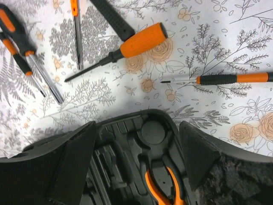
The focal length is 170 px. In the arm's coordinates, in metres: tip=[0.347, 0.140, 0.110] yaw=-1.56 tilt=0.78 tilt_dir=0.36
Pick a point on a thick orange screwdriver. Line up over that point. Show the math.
Thick orange screwdriver: pixel (140, 40)
Going straight down, the gripper lands at: (155, 110)
Error right in the picture ≈ -0.022 m
Error up in the picture ≈ 0.089 m
Picture right, in the arm's axes = (cos(yaw), sin(yaw)) = (cos(-1.56), sin(-1.56)) = (0.011, -1.000)
Picture up, in the arm's axes = (-sin(yaw), cos(yaw)) = (1.000, 0.011)
Move = error right · picture right + error up · picture up = -0.022 · (0.011, -1.000) + 0.089 · (1.000, 0.011) = (0.089, 0.023) m
New position = tip + move = (0.347, 0.140) + (0.089, 0.023) = (0.436, 0.163) m
Distance to move = √(0.089² + 0.023²) = 0.092 m
Lined up already (within 0.02 m)? 0.092 ≥ 0.02, so no
